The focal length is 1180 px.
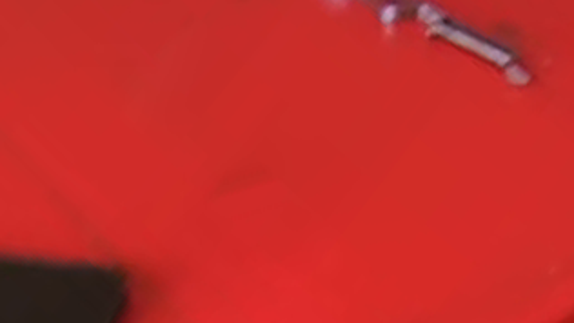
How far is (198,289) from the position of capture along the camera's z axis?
1.524ft

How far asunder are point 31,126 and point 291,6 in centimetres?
15.8

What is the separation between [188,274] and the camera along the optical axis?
47.1cm

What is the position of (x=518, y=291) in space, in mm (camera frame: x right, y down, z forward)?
(90, 51, 457)

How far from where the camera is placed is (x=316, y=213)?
0.498m

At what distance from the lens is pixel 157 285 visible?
0.466m

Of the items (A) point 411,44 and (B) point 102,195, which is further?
(A) point 411,44

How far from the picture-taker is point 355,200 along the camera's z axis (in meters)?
0.504

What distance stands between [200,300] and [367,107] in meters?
0.141

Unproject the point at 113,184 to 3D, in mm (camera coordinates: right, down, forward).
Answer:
(-73, 9, 517)

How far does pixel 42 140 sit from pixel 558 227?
230mm

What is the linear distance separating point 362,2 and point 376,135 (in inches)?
4.39

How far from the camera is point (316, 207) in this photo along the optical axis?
50.1 centimetres

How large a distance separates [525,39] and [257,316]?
0.225m

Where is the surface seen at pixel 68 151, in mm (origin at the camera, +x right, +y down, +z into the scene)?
(-95, -5, 535)

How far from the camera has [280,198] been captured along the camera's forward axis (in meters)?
0.510

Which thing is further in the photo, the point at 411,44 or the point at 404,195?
the point at 411,44

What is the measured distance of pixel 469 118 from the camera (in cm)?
54.2

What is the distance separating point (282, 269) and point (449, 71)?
6.12 inches

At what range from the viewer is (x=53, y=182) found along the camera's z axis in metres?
0.517
